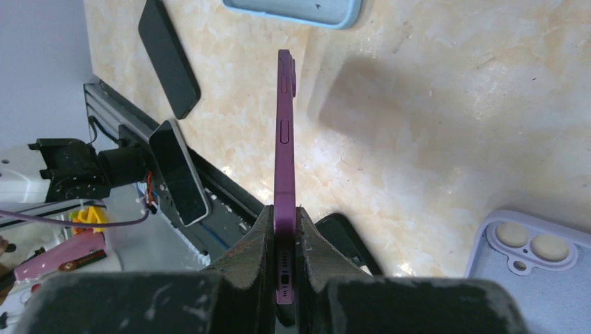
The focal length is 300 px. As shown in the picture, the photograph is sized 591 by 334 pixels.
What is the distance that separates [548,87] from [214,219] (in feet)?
1.215

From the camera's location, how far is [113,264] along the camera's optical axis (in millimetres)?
785

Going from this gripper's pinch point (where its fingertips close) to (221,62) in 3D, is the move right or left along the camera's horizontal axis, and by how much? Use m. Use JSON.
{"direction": "left", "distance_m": 0.076}

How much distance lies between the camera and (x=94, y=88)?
2.109ft

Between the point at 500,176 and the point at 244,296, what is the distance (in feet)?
0.597

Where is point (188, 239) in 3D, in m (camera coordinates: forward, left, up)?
(0.469, 0.167, -0.109)

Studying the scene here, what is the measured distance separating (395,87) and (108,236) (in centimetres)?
89.2

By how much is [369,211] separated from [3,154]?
17.14 inches

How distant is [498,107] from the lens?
0.166 metres

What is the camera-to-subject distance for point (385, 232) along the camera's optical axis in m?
0.235

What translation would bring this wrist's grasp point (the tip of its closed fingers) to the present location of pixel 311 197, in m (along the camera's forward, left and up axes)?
(0.132, -0.018, -0.006)

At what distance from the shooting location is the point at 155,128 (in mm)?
477

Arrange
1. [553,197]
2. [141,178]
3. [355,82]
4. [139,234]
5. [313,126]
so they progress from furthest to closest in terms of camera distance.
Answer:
[139,234], [141,178], [313,126], [355,82], [553,197]

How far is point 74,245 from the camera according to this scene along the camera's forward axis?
2.721 ft

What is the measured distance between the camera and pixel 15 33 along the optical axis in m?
0.558

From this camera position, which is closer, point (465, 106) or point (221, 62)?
point (465, 106)

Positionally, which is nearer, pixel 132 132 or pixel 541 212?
pixel 541 212

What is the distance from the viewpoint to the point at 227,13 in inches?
11.74

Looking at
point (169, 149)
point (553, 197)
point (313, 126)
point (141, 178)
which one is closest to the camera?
point (553, 197)

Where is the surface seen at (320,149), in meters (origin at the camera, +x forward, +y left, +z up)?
(0.260, -0.021, 0.017)

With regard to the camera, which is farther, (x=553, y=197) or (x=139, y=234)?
(x=139, y=234)

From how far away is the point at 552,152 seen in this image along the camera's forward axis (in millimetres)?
155

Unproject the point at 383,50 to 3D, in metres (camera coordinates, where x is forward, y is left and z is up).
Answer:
(0.202, -0.059, 0.080)

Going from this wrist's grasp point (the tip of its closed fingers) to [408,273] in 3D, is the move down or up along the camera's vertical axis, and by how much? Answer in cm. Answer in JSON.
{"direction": "down", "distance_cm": 6.0}

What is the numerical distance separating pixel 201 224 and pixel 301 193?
8.34 inches

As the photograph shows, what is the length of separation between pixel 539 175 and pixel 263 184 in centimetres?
23.4

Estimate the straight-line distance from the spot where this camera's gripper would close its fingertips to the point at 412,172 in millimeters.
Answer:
106
